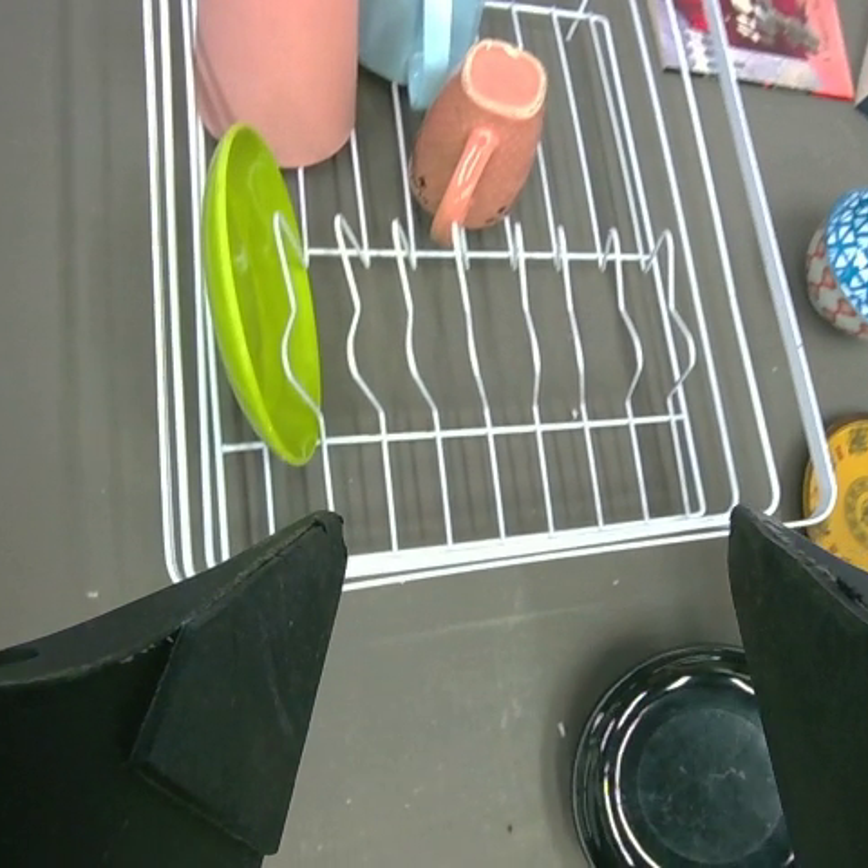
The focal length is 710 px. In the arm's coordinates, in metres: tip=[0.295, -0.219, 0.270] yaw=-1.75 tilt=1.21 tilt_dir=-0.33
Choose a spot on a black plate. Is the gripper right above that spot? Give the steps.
Black plate: pixel (673, 785)
Where the gripper would land: (357, 608)
Error right in the picture: about 0.171 m
Error up in the picture: about -0.091 m
Picture right, in the arm's axes = (cos(yaw), sin(yaw)) = (cos(-1.75), sin(-1.75)) = (-0.178, -0.984)
Picture up, in the arm's axes = (-sin(yaw), cos(yaw)) = (0.984, -0.178)
Move = error right * picture right + error up * picture up = 0.171 * (-0.178, -0.984) + (-0.091) * (0.984, -0.178) = (-0.120, -0.152) m
Target = tip + move = (0.295, -0.219) + (-0.120, -0.152) = (0.175, -0.371) m
Distance to move = sqrt((-0.120)^2 + (-0.152)^2) = 0.194 m
Lined up (within 0.02 m)? 0.194 >= 0.02, so no
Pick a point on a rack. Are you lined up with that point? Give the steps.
Rack: pixel (545, 393)
Where the gripper would land: (357, 608)
Error right in the picture: about 0.104 m
Error up in the picture: about 0.134 m
Picture right, in the arm's axes = (cos(yaw), sin(yaw)) = (cos(-1.75), sin(-1.75)) = (-0.178, -0.984)
Picture up, in the arm's axes = (-sin(yaw), cos(yaw)) = (0.984, -0.178)
Move = error right * picture right + error up * picture up = 0.104 * (-0.178, -0.984) + 0.134 * (0.984, -0.178) = (0.113, -0.126) m
Target = tip + move = (0.295, -0.219) + (0.113, -0.126) = (0.408, -0.345) m
Distance to move = sqrt(0.113^2 + (-0.126)^2) = 0.169 m
Lined up (within 0.02 m)? 0.169 >= 0.02, so no
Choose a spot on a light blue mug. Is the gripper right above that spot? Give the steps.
Light blue mug: pixel (413, 40)
Where the gripper would land: (357, 608)
Error right in the picture: about -0.004 m
Error up in the picture: about 0.305 m
Picture right, in the arm's axes = (cos(yaw), sin(yaw)) = (cos(-1.75), sin(-1.75)) = (-0.178, -0.984)
Picture up, in the arm's axes = (-sin(yaw), cos(yaw)) = (0.984, -0.178)
Move = error right * picture right + error up * picture up = -0.004 * (-0.178, -0.984) + 0.305 * (0.984, -0.178) = (0.301, -0.050) m
Target = tip + move = (0.295, -0.219) + (0.301, -0.050) = (0.596, -0.269) m
Distance to move = sqrt(0.301^2 + (-0.050)^2) = 0.305 m
Lined up (within 0.02 m)? 0.305 >= 0.02, so no
